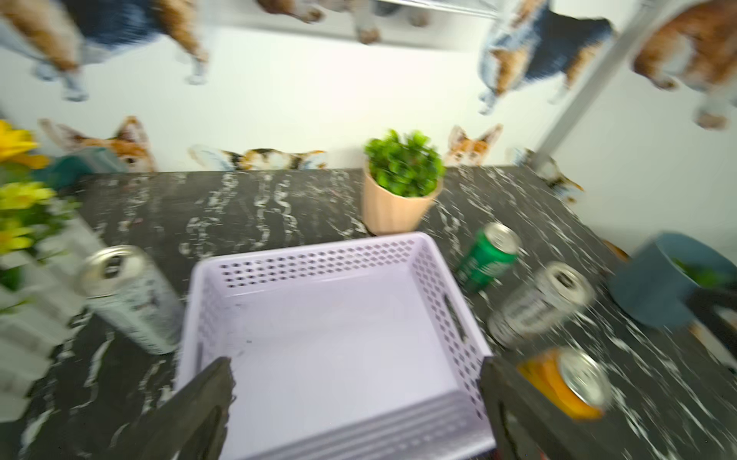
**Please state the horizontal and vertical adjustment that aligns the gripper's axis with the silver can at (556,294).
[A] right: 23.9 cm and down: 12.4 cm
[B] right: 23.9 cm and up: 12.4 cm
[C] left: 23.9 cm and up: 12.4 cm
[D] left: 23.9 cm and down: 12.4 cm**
A

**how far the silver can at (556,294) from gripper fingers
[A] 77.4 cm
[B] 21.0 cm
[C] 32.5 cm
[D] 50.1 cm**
C

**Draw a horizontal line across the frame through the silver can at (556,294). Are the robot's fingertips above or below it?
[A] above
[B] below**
B

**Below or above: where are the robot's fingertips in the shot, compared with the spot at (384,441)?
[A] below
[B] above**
B

